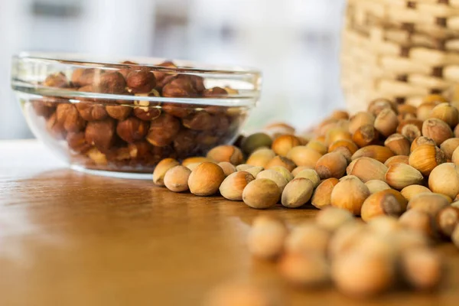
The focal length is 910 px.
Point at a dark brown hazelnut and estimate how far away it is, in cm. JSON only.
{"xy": [131, 129], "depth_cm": 46.3}
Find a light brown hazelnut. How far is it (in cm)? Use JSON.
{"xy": [383, 204], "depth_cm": 38.1}
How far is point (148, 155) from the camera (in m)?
0.478
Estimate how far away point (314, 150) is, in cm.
47.2
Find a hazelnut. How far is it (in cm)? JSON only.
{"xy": [304, 269], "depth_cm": 30.8}
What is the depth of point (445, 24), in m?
0.551
